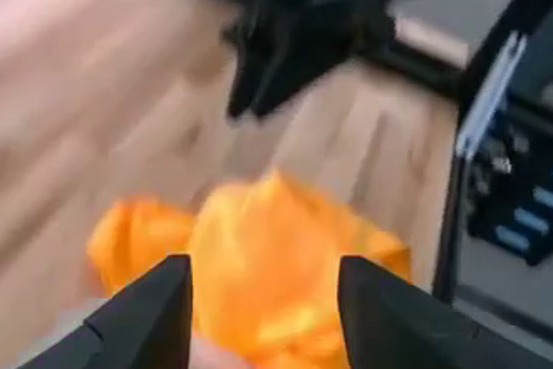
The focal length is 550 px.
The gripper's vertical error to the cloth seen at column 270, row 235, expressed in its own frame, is 5 inches down.
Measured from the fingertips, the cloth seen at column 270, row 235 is 12 inches away.
